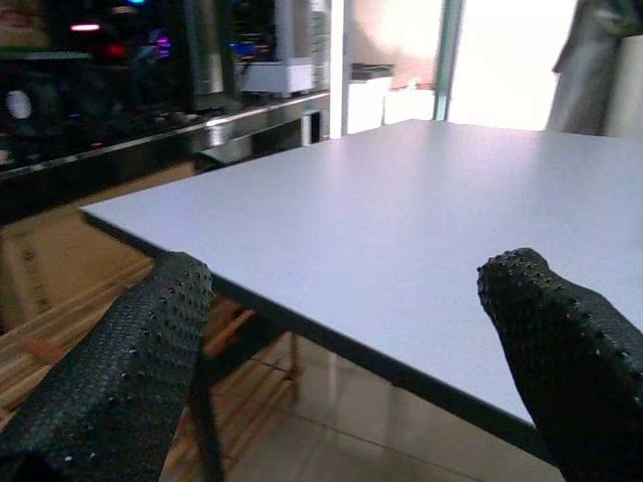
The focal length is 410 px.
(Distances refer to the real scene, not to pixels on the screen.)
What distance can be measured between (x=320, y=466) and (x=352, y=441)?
0.318 ft

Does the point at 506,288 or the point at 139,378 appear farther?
the point at 506,288

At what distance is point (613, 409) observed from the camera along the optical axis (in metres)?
0.061

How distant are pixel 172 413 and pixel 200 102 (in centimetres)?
99.1

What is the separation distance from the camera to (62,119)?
0.801 meters

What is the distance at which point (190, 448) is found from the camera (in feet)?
2.266

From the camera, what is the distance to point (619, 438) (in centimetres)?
6.1

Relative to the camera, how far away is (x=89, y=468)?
0.055 metres

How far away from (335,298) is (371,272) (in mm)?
49

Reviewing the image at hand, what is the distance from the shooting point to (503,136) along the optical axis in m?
0.796

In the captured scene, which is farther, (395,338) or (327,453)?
(327,453)

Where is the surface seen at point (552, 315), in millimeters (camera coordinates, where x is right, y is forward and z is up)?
(42, 75, -14)

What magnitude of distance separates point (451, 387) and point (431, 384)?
1.1 cm

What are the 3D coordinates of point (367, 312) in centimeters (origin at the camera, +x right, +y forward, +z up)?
(3.1, 27.5, -4.7)

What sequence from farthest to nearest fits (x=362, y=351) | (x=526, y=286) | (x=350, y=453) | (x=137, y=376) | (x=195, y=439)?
(x=350, y=453) > (x=195, y=439) > (x=362, y=351) > (x=526, y=286) > (x=137, y=376)

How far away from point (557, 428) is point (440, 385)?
0.153m

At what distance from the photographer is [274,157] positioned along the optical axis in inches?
24.71

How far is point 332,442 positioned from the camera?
941 mm

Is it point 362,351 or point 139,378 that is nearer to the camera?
point 139,378

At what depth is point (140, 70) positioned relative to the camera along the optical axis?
94.6 cm

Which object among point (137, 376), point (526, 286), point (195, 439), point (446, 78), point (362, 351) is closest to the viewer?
point (137, 376)

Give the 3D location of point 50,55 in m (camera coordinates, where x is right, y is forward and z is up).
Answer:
(-0.561, 0.849, 0.385)

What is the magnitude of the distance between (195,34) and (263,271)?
807 mm
